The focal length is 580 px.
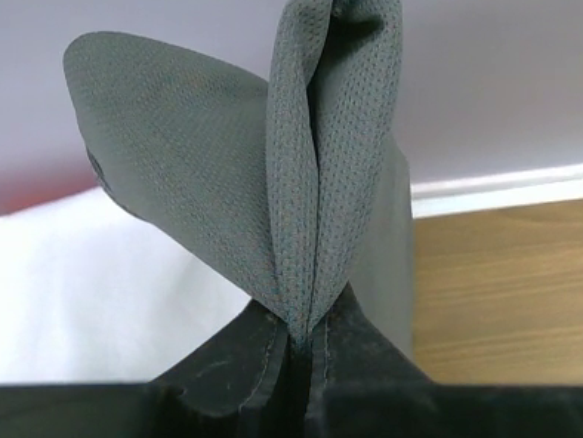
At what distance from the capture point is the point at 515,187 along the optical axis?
0.377 metres

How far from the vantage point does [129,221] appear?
320 mm

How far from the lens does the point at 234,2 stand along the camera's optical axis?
0.210 m

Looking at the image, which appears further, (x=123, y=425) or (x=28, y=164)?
(x=28, y=164)

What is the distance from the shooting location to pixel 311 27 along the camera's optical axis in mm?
103

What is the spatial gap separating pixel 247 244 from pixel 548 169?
1.058 feet

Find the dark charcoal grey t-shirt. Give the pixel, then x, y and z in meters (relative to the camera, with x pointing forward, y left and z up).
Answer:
[317,132], at (0.106, -0.005, 0.016)

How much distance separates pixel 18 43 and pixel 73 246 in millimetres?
126

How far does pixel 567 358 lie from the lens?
33.8cm

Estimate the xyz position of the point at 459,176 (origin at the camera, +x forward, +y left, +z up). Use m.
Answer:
(0.377, -0.111, 0.028)

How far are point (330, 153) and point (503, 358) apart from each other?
0.287 metres

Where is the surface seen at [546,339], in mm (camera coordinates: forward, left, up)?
(344, -156, -74)

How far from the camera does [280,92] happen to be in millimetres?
101

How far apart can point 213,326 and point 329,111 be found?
19.9cm

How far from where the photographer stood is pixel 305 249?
10.2 centimetres

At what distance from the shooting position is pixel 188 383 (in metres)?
0.078

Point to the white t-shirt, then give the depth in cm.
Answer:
(49,295), 31.7 cm

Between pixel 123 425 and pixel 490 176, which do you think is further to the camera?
pixel 490 176
